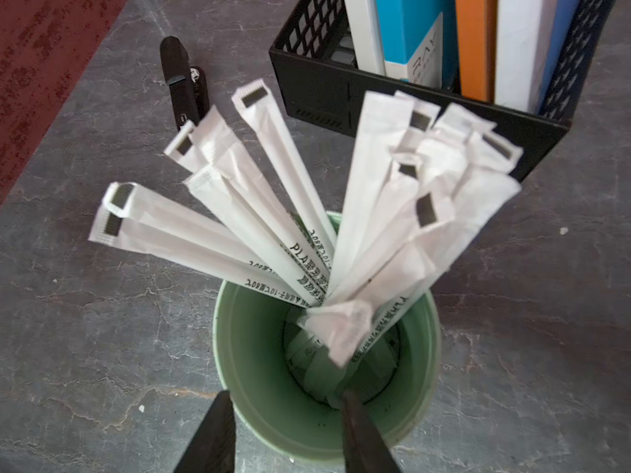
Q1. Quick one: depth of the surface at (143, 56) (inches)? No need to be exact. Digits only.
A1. 18

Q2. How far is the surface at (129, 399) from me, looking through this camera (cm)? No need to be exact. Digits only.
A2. 29

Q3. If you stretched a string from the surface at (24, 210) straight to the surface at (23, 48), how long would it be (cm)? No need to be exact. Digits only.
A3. 24

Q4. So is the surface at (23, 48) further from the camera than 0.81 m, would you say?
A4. No

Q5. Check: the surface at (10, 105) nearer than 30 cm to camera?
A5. No

